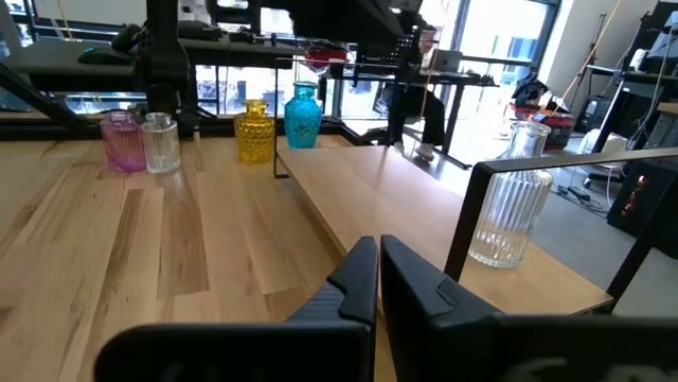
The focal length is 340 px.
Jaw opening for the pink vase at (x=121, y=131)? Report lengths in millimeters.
52 millimeters
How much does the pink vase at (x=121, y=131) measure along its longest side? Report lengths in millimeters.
90 millimeters
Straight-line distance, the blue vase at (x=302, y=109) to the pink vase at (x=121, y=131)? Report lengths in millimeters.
288 millimeters
